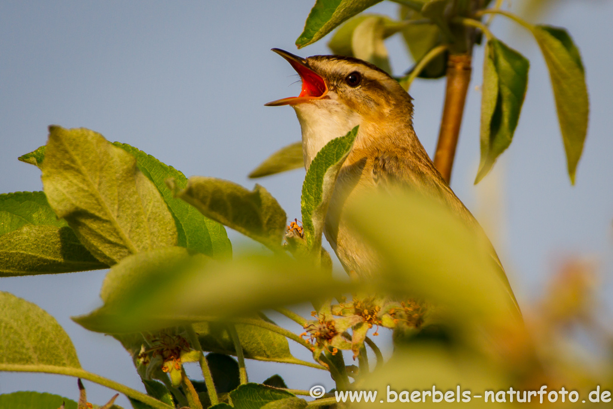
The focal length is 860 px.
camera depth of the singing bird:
0.195 m
